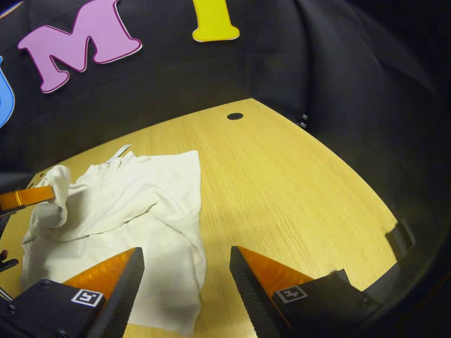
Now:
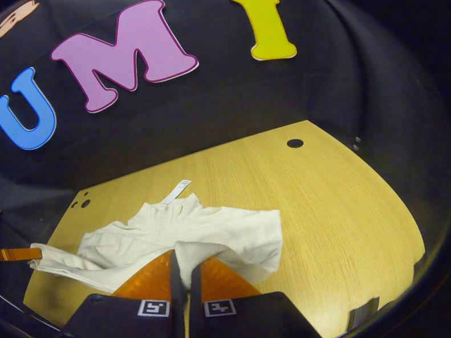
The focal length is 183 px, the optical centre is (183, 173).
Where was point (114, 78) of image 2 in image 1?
[67, 62]
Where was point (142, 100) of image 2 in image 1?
[91, 80]
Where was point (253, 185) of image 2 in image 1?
[183, 142]
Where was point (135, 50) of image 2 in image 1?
[88, 37]
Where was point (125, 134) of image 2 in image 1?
[76, 106]
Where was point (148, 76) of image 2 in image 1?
[96, 58]
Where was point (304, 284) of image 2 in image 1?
[229, 214]
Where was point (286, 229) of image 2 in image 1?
[209, 170]
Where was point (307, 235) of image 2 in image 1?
[229, 173]
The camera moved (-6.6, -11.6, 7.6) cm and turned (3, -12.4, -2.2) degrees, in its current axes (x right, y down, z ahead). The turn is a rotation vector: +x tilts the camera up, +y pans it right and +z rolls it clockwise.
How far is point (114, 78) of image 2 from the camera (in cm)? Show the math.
Same point in image 1: (67, 62)
Lens distortion: too large to triangulate
Depth by eye ≈ 38.9 cm
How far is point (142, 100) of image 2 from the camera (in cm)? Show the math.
Same point in image 1: (91, 80)
Lens distortion: too large to triangulate
Depth by eye ≈ 45.5 cm
